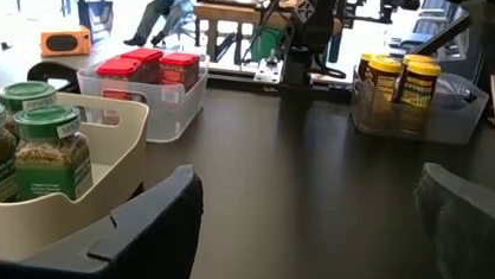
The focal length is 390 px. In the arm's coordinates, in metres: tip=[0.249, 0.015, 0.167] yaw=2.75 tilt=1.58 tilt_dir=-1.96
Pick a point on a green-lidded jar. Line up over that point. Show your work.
Green-lidded jar: pixel (52, 156)
Where the gripper would land: below the image
Gap right in the image ~ -0.180 m
Gap up in the image ~ 0.183 m
Image right, in the arm's axes = (cos(yaw), sin(yaw)) = (cos(2.75), sin(2.75)) = (-0.924, 0.382)
Image up, in the arm's axes = (-sin(yaw), cos(yaw)) = (-0.382, -0.924)
Move = gap right * image right + gap up * image up = -0.180 * (-0.924, 0.382) + 0.183 * (-0.382, -0.924) = (0.096, -0.238) m
Goal = tip + move = (0.249, 0.015) + (0.096, -0.238) = (0.345, -0.223) m
Length of the move = sqrt(0.096**2 + (-0.238)**2) = 0.257 m
Lined up before moving (within 0.02 m)? 0.257 >= 0.02, so no
